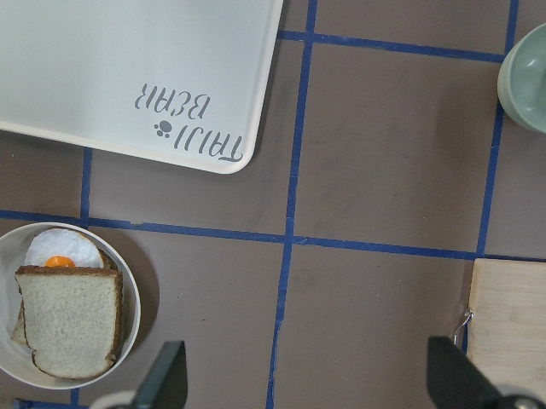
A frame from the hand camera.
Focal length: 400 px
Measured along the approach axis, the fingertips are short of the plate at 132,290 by 31 centimeters.
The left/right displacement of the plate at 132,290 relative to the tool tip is 18 centimeters to the left.
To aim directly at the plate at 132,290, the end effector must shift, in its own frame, down.
